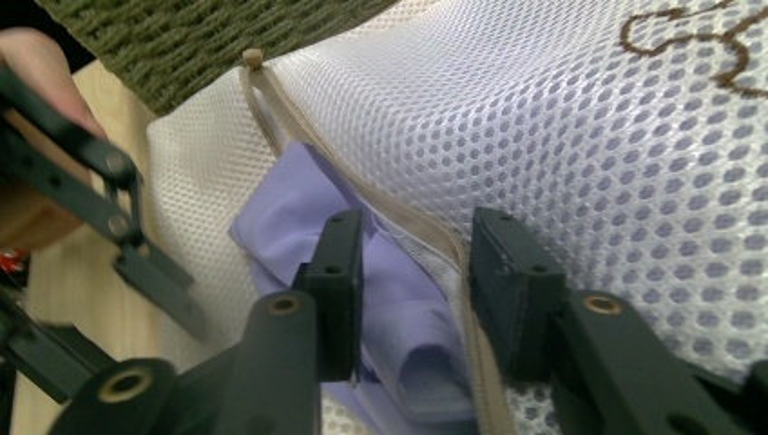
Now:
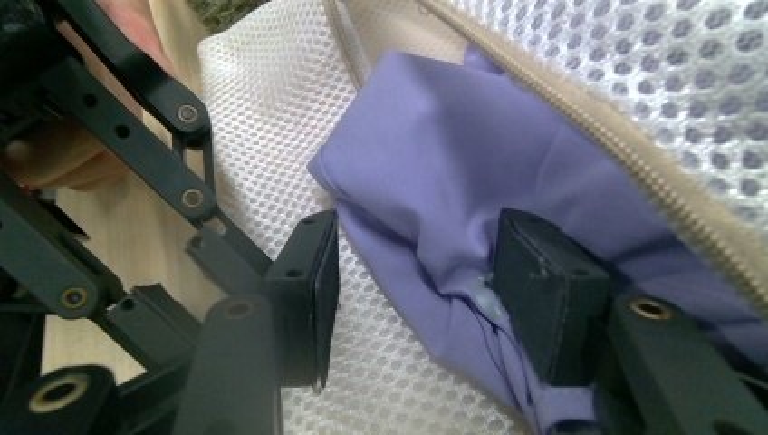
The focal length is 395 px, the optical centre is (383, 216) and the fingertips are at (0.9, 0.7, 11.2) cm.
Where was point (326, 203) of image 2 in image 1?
[248, 260]
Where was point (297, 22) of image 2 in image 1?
[225, 107]
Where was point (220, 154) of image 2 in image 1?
[163, 223]
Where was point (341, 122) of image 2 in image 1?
[253, 195]
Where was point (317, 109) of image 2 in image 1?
[246, 179]
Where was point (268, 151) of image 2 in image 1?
[205, 218]
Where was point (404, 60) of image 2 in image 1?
[301, 149]
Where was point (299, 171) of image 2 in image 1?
[227, 234]
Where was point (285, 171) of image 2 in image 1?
[217, 234]
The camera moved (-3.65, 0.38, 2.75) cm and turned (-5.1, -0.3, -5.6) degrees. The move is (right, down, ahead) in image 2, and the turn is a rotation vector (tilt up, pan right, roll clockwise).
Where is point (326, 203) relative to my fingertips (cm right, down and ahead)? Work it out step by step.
Match in image 1: (248, 260)
Lens distortion: small
With the camera's turn undone = (248, 260) rotated by (5.1, 0.3, 5.6) degrees = (249, 212)
Disparity in x = 249 − 326 = -77 px
Pixels from centre = 249 − 383 = -134 px
Depth = (focal length × move right − pixels from centre × move ahead) ÷ disparity = (395 × (-3.65) − (-134) × 2.75) ÷ (-77) = (-1441.75 − (-368.5)) ÷ (-77) = -1073.25 ÷ (-77) = 13.9 cm
Right of the camera = (x − centre x) × depth ÷ focal length = (326 − 383) × 13.9 ÷ 395 = -2.0 cm
Down from the camera = (y − centre y) × depth ÷ focal length = (203 − 216) × 13.9 ÷ 395 = -0.5 cm
From the fingertips = (right, down, depth) − fingertips = (-2.0, -0.5, 13.9) − (0.9, 0.7, 11.2) = (-2.9, -1.2, 2.7) cm
Would closing now pinch that exact spot? no
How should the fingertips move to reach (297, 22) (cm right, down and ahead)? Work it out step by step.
Match in image 1: (225, 107)
Lens distortion: small
With the camera's turn undone = (225, 107) rotated by (5.1, 0.3, 5.6) degrees = (236, 53)
Disparity in x = 236 − 297 = -61 px
Pixels from centre = 236 − 383 = -147 px
Depth = (focal length × move right − pixels from centre × move ahead) ÷ disparity = (395 × (-3.65) − (-147) × 2.75) ÷ (-61) = (-1441.75 − (-404.25)) ÷ (-61) = -1037.5 ÷ (-61) = 17.0 cm
Right of the camera = (x − centre x) × depth ÷ focal length = (297 − 383) × 17.0 ÷ 395 = -3.7 cm
Down from the camera = (y − centre y) × depth ÷ focal length = (22 − 216) × 17.0 ÷ 395 = -8.3 cm
From the fingertips = (right, down, depth) − fingertips = (-3.7, -8.3, 17.0) − (0.9, 0.7, 11.2) = (-4.6, -9.0, 5.8) cm
Would closing now pinch that exact spot? no
